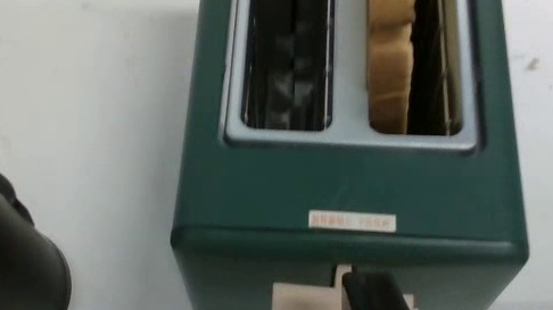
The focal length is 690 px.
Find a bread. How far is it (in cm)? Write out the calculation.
Pixel: (390, 38)
Opposite edges: (366, 46), (412, 46)
Apparent span = 412 - 366 = 46 px
True span ≈ 1.6 cm
Distance = focal length × true span / apparent span = 690 × 1.6 / 46 = 24.0 cm
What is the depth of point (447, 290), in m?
0.263
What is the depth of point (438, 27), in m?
0.298
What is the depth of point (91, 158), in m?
0.442
